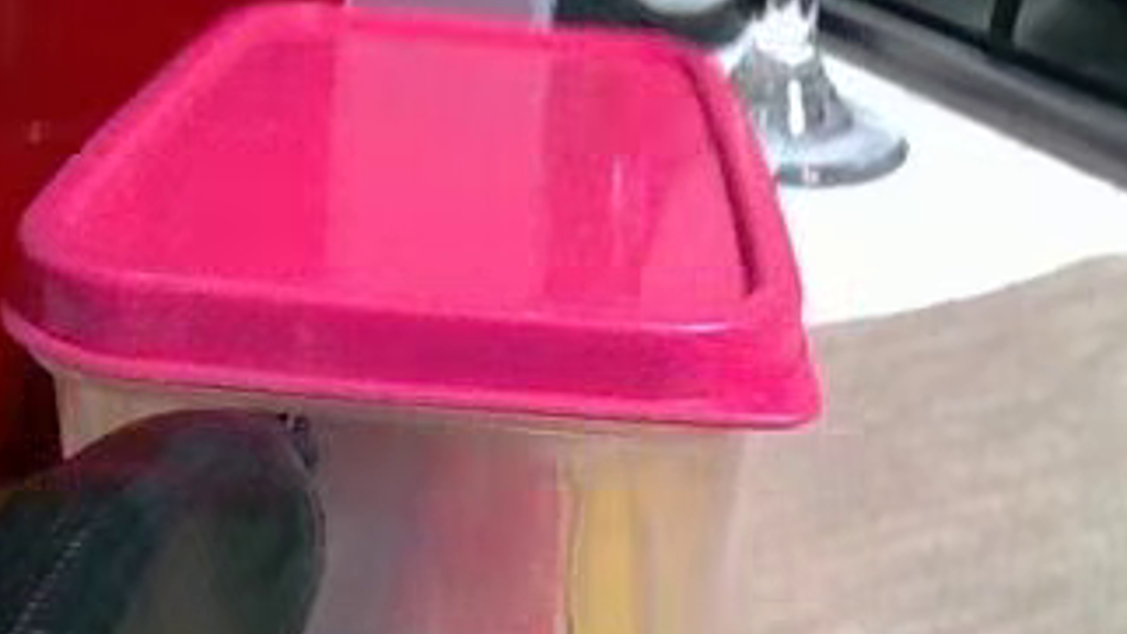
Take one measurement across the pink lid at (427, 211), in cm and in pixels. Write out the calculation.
True size ≈ 6.9 cm
Opposite edges: (52, 186), (785, 235)
Apparent size = √((785 - 52)² + (235 - 186)²) = 735 px
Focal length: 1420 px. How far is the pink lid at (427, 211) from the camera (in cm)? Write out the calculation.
Depth = focal length × true size / apparent size = 1420 × 6.9 / 735 = 13.3 cm
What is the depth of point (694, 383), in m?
0.119
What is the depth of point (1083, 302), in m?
0.282
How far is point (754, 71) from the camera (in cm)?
35.0
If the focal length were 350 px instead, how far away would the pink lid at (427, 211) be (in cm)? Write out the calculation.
Depth = focal length × true size / apparent size = 350 × 6.9 / 735 = 3.3 cm
